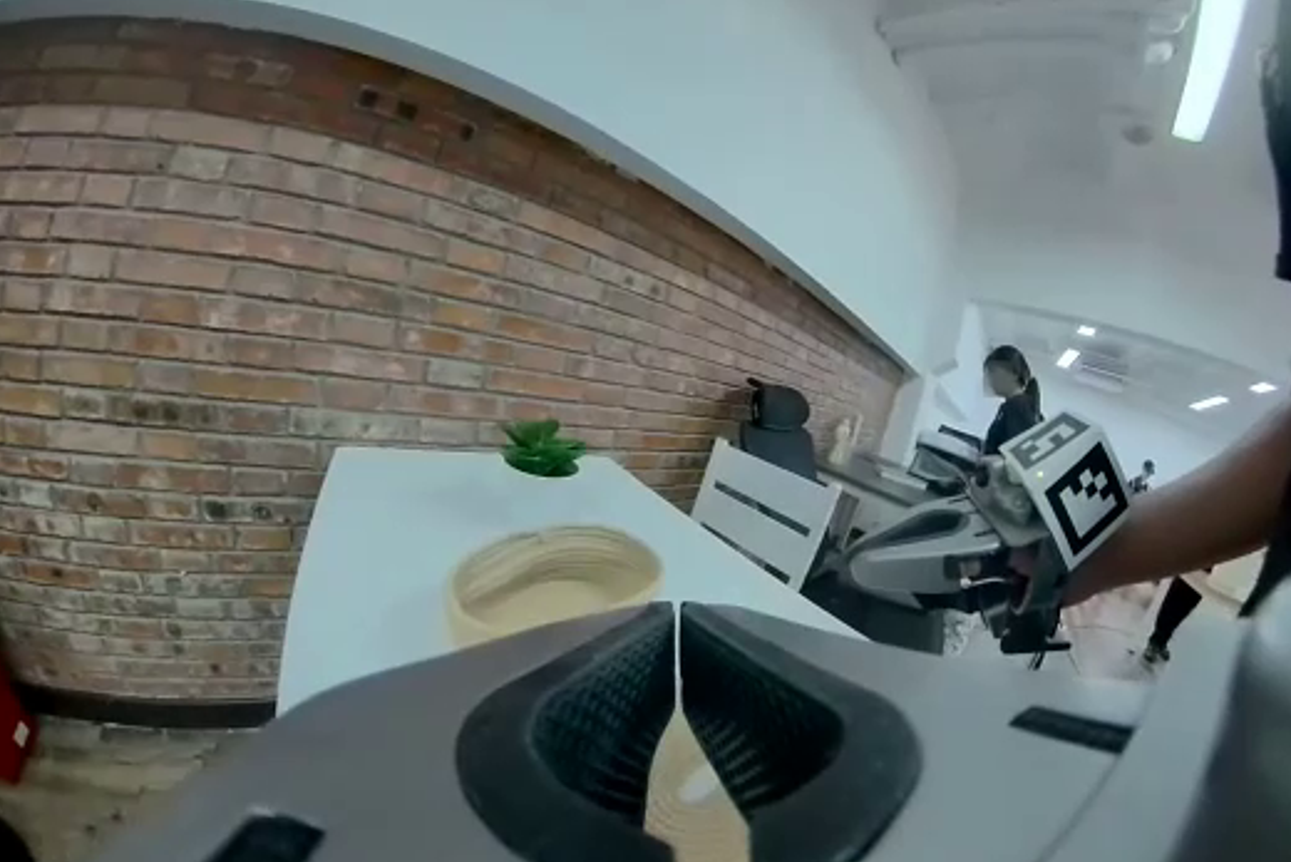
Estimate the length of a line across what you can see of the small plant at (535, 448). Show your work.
True size ≈ 11.0 cm
Edge pixels: (505, 448), (584, 448)
Size in pixels = 584 − 505 = 79 px
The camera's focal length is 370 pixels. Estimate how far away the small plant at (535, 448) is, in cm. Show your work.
Depth = focal length × true size / size in pixels = 370 × 11.0 / 79 = 51.5 cm
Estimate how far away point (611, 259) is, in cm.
86.1
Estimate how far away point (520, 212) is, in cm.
69.0
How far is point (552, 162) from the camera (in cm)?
69.7
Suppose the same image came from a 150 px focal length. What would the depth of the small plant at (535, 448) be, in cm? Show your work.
Depth = focal length × true size / size in pixels = 150 × 11.0 / 79 = 20.9 cm
